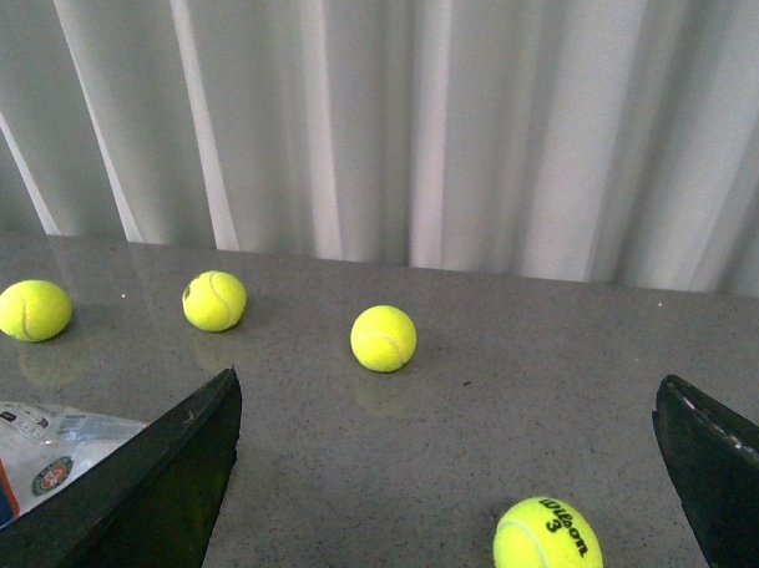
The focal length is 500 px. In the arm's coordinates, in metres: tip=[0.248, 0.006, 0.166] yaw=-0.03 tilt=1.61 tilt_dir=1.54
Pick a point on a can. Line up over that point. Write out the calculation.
Can: pixel (51, 449)
Where the gripper would land: below the picture
Offset right in the picture ≈ -0.255 m
Offset up in the picture ≈ 0.166 m
Picture right, in the arm's axes = (cos(yaw), sin(yaw)) = (cos(-0.03), sin(-0.03)) = (1.000, -0.030)
Picture up, in the arm's axes = (-sin(yaw), cos(yaw)) = (0.030, 1.000)
Move = offset right * picture right + offset up * picture up = -0.255 * (1.000, -0.030) + 0.166 * (0.030, 1.000) = (-0.250, 0.174) m
Goal = tip + move = (0.248, 0.006) + (-0.250, 0.174) = (-0.002, 0.180) m
Distance to move = sqrt((-0.250)^2 + 0.174^2) = 0.305 m
Lined up already (within 0.02 m)? 0.305 >= 0.02, so no
